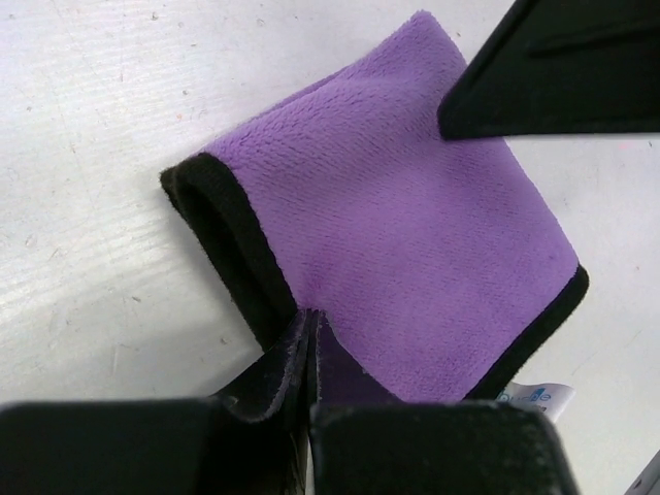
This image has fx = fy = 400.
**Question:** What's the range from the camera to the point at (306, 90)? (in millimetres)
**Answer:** Approximately 172 mm.

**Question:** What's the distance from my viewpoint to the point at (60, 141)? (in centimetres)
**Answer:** Approximately 13 cm.

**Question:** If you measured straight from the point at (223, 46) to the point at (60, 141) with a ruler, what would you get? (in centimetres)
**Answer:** Approximately 7 cm.

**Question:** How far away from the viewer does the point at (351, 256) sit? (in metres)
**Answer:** Approximately 0.15 m.

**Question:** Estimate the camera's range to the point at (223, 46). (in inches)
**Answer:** Approximately 6 in.

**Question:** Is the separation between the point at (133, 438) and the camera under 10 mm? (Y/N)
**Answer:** N.

